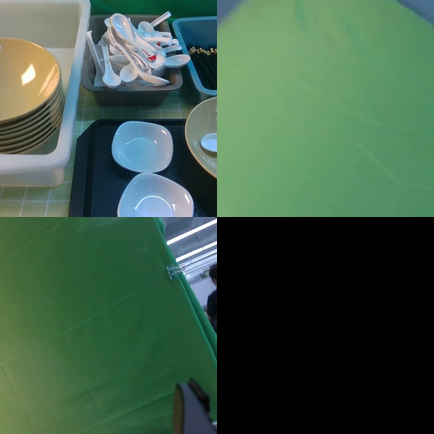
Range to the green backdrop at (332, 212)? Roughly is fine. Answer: 49 cm or so.
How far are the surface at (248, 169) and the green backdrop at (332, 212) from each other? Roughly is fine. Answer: Around 7 cm, point to point.
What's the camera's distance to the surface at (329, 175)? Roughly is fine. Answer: Somewhere near 50 cm.
